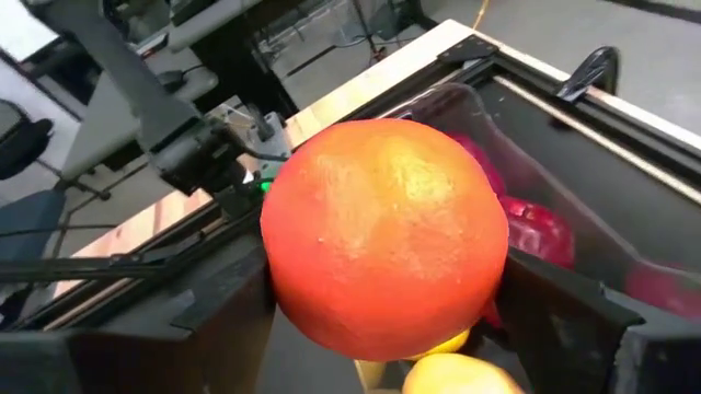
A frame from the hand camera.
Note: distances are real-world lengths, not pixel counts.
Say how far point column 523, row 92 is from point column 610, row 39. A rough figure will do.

Roughly 64in.

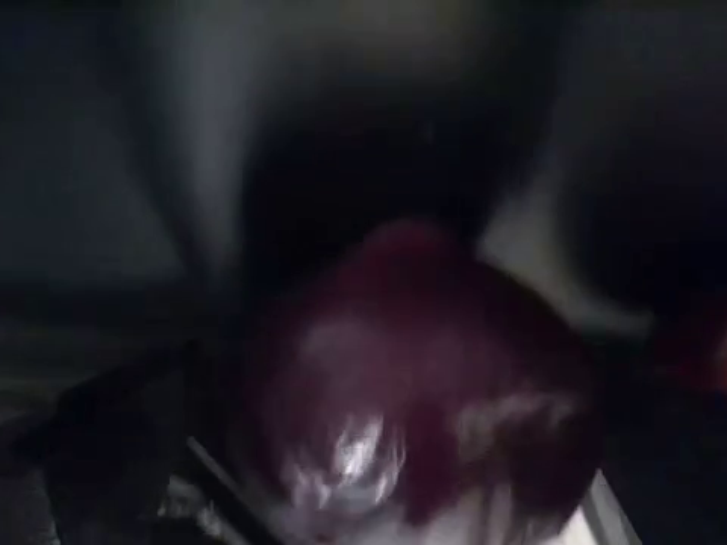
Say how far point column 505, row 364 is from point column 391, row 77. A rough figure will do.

Roughly 2in.

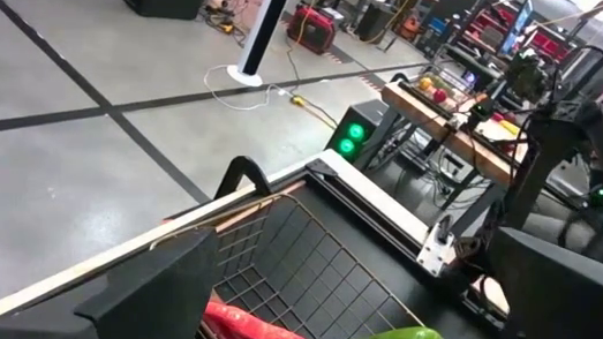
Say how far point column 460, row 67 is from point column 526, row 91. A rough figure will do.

Roughly 60in.

